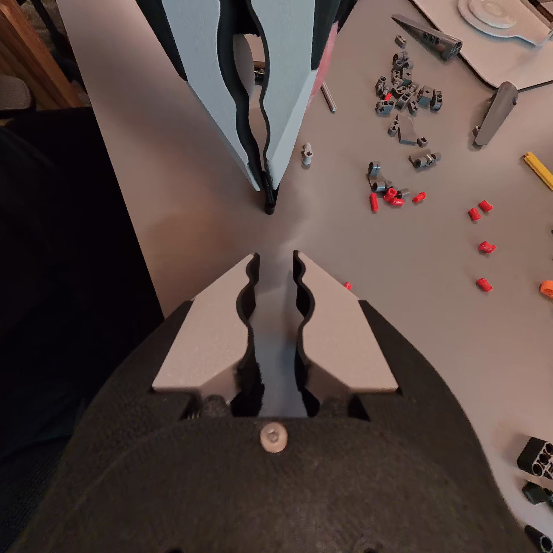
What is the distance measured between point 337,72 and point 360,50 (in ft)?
0.163

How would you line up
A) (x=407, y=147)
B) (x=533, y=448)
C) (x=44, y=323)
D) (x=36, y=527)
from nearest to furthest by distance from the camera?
1. (x=36, y=527)
2. (x=533, y=448)
3. (x=44, y=323)
4. (x=407, y=147)

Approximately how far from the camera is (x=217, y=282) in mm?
103

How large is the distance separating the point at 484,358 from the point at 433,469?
16.5cm

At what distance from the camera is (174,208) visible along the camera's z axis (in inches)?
6.60

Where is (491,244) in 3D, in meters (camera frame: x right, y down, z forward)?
(0.178, -0.026, 0.192)

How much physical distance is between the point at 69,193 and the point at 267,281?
0.718ft

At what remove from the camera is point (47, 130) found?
12.00 inches

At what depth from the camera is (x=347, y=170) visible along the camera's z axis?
19.8cm

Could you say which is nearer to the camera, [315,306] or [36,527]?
[36,527]

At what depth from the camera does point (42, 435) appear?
23.9cm

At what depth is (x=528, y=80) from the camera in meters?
0.266

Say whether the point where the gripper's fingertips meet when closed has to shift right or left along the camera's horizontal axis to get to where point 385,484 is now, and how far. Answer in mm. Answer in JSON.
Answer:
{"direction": "right", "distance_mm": 20}

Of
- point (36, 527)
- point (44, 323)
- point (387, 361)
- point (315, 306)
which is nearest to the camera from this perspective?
point (36, 527)

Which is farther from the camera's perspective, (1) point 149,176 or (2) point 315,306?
(1) point 149,176

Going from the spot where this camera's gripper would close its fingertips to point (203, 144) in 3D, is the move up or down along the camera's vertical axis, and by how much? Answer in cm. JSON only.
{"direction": "up", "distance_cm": 9.2}

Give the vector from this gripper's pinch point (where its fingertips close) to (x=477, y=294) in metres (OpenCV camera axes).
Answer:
(0.153, 0.029, 0.024)

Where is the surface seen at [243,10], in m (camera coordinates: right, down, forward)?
(-0.015, -0.122, 0.106)

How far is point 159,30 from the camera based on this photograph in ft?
0.325

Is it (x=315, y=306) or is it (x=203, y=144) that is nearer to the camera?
(x=315, y=306)

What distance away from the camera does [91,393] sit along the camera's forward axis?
0.267 meters

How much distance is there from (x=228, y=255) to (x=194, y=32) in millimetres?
109

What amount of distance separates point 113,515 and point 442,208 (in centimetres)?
25.3

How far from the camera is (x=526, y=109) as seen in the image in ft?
0.833

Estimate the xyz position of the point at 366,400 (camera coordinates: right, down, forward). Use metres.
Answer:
(0.023, 0.032, 0.060)

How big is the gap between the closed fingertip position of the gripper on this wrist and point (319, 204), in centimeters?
6.3

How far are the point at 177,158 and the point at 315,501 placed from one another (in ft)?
0.687
